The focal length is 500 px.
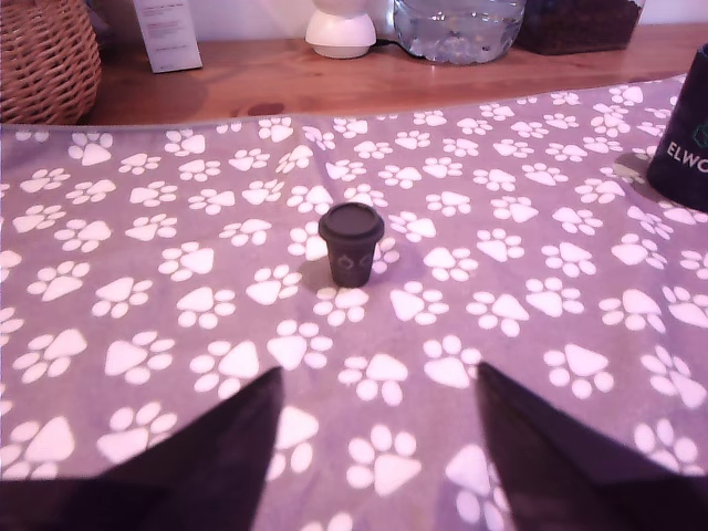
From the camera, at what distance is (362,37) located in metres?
0.562

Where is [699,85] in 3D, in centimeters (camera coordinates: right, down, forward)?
(22.7, -11.8, 32.9)

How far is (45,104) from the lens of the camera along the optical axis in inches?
14.99

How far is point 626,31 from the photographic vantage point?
0.619m

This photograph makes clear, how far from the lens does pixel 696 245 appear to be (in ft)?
1.064

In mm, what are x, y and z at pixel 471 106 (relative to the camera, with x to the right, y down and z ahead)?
(112, -150, 475)

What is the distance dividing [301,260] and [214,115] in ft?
0.742

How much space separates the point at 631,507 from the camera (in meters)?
0.067

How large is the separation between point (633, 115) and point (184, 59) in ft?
1.478

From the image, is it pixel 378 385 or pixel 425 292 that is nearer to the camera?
pixel 378 385

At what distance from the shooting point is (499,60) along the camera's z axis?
0.593m

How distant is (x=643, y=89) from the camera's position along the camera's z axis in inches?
20.11

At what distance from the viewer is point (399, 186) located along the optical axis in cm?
37.1

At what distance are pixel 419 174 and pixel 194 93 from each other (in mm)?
254

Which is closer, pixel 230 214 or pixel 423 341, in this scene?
pixel 423 341

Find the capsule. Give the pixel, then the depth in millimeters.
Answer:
[351, 245], 259 millimeters

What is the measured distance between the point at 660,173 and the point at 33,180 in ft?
1.493

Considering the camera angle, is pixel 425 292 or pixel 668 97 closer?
pixel 425 292
